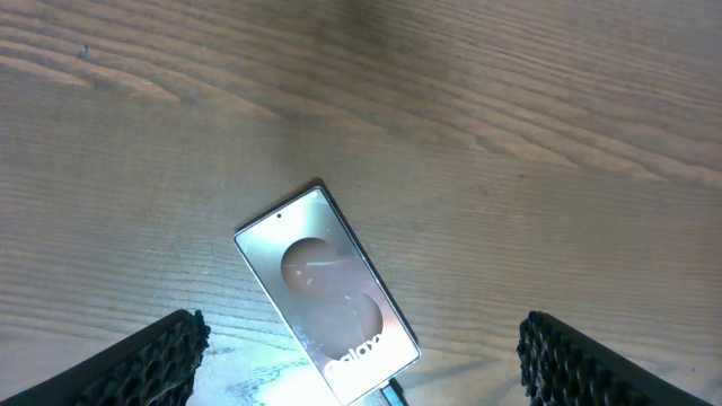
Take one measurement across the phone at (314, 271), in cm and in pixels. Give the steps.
Real span: about 16.2 cm
Opposite edges: (275, 207), (382, 382)
Apparent span = sqrt((382 - 275)^2 + (382 - 207)^2) = 205 px
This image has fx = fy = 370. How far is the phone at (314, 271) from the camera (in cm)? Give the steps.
Depth = focal length * real span / apparent span = 370 * 16.2 / 205 = 29.2 cm
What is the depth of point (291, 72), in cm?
28.7
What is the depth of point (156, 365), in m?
0.077
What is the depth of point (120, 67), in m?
0.264
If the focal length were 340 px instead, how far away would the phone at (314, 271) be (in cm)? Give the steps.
Depth = focal length * real span / apparent span = 340 * 16.2 / 205 = 26.9 cm
